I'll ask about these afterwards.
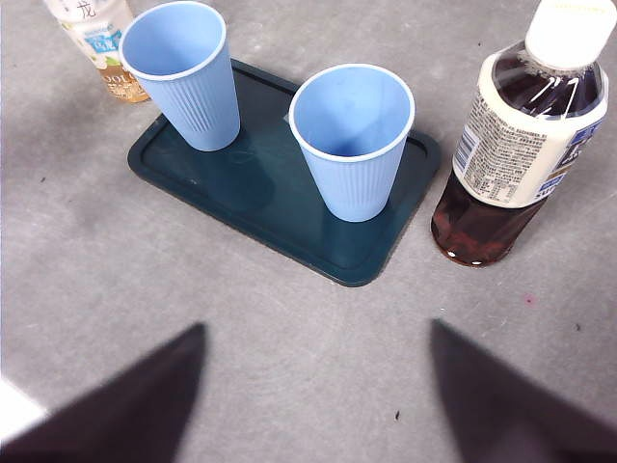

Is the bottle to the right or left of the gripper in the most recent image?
Right.

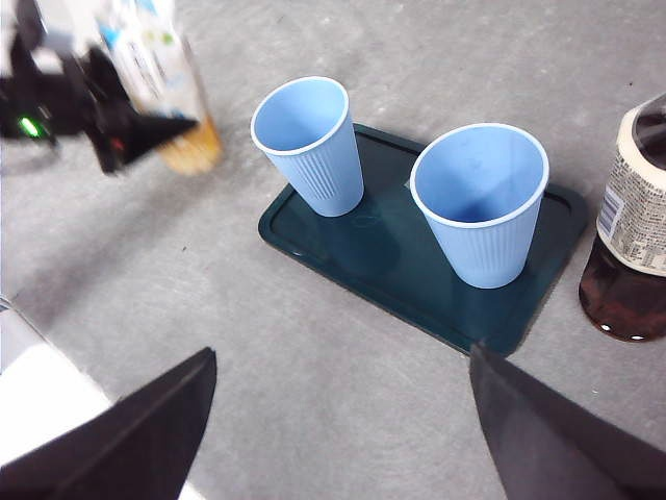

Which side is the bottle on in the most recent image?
Right.

